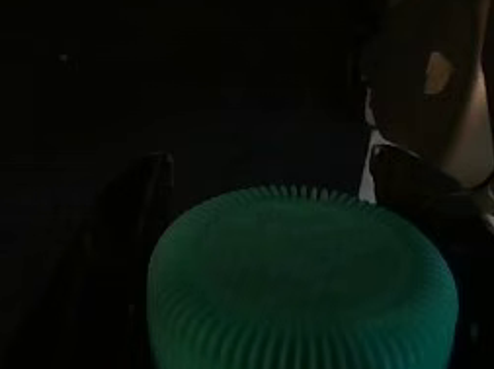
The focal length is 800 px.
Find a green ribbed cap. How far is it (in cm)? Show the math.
Position in the image: (301, 305)
Edge pixels: (151, 344), (450, 344)
Apparent size = 450 - 151 = 299 px
Real size ≈ 2.7 cm
Depth = focal length · real size / apparent size = 800 · 2.7 / 299 = 7.2 cm
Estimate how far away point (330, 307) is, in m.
0.069
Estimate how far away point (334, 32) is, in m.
0.635
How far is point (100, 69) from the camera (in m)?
0.631
